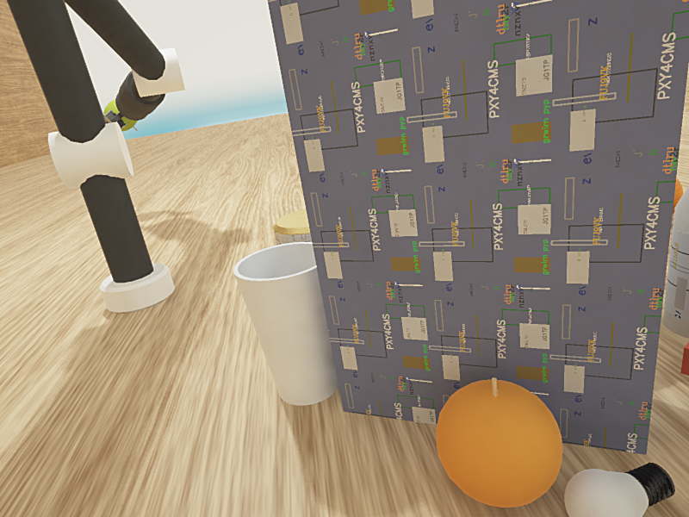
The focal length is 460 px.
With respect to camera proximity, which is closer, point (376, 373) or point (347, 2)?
point (347, 2)

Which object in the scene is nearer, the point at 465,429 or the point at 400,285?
the point at 465,429

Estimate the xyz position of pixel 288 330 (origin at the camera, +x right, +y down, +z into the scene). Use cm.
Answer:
(-3.9, 5.0, 32.5)

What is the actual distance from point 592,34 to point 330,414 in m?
0.280

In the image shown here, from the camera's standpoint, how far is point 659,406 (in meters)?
0.301

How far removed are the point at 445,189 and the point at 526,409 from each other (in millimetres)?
121

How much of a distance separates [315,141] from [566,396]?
0.683 feet

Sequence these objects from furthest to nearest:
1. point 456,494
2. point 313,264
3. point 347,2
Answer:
point 313,264 → point 456,494 → point 347,2

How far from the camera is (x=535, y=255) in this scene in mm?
246

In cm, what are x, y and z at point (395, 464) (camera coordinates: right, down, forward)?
(3.2, 12.8, 28.9)

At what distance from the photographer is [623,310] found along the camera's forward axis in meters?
0.241

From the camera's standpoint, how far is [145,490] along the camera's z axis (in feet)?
0.984

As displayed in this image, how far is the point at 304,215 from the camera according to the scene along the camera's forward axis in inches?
17.69

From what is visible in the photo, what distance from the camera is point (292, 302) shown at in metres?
0.315

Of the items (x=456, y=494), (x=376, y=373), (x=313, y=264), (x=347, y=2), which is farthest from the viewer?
(x=313, y=264)

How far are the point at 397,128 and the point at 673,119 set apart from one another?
124 millimetres

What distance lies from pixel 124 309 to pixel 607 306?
1.706 ft

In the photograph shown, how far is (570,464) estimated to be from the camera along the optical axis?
0.270m

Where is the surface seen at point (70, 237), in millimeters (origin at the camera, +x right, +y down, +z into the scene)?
(-590, -45, 998)

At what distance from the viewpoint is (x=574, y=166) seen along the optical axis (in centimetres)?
22.3

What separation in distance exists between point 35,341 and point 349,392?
413 millimetres

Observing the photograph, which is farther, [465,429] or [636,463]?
[636,463]

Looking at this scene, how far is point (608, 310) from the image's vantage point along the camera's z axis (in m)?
0.244
